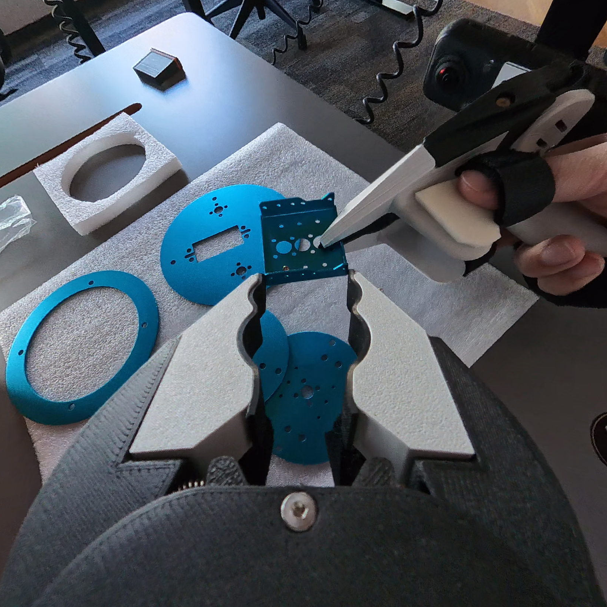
When you look at this picture and think about how far things are from the camera, which would you say is nearer, point (x=505, y=143) or point (x=90, y=180)? Answer in a sentence. Point (x=505, y=143) is in front.
Work out how far point (x=152, y=359) is from the camera's viewpoint. Answer in a sentence. The depth is 8.7 cm.
Guess how far point (x=208, y=535) is from the lens. Tell me briefly. Around 4.8 cm.
So how far away from us is point (x=155, y=468) in this picture? Tell me briefly. 6.1 cm from the camera.
